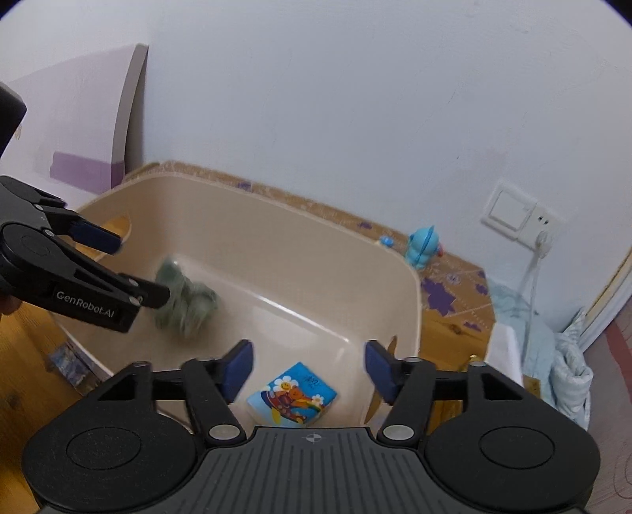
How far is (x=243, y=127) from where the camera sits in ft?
1.701

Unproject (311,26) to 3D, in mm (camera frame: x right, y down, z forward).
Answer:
(-10, -436, 367)

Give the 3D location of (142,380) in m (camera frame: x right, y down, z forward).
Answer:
(-0.052, 0.030, 0.073)

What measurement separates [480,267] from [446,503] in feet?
1.952

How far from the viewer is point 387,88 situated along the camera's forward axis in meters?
0.406

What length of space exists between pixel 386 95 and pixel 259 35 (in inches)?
10.33

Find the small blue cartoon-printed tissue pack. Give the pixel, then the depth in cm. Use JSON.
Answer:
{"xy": [292, 399], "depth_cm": 22.9}

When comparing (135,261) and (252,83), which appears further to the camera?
(252,83)

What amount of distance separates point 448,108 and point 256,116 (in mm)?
353

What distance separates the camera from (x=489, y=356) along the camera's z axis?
0.799ft

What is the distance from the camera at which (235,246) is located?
0.310 meters

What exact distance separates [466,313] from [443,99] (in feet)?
1.153

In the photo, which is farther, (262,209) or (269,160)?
(269,160)

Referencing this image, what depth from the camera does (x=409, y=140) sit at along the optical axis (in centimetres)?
44.8

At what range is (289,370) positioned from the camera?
9.90 inches

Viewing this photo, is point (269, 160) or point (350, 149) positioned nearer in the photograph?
point (350, 149)

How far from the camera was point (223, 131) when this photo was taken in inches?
21.00

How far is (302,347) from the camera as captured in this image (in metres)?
0.296
